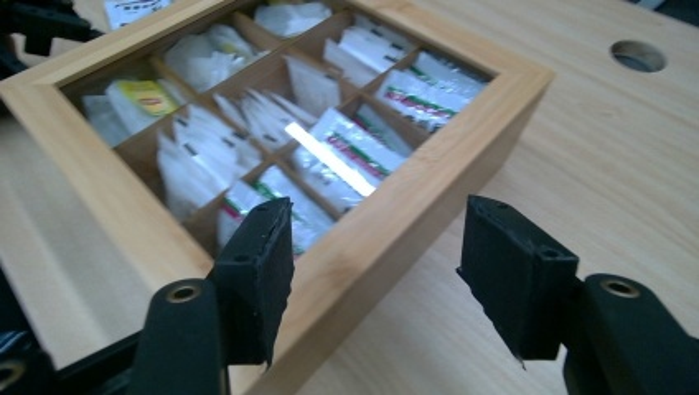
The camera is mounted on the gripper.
(1) Compare the depth of the spot at column 111, row 254 and the spot at column 477, row 362; which is closer to the camera?
(A) the spot at column 477, row 362
(B) the spot at column 111, row 254
Solution: A
(2) Compare the depth of the spot at column 658, row 142 and the spot at column 345, row 356; which is closer to the camera?
(A) the spot at column 345, row 356
(B) the spot at column 658, row 142
Solution: A
(3) Would you say the spot at column 178, row 130 sits under 30 cm away from the camera?
(A) No
(B) Yes
Solution: B
(4) Between the spot at column 658, row 142 and the spot at column 345, row 356, what's the distance?
(A) 30 cm
(B) 57 cm
Solution: A
(5) Give the depth of the spot at column 121, row 311 relative to the camera.
(A) 9 cm
(B) 22 cm
(C) 6 cm
(D) 14 cm
Solution: B
(6) Say the depth of the spot at column 399, row 367.
(A) 20 cm
(B) 31 cm
Solution: A
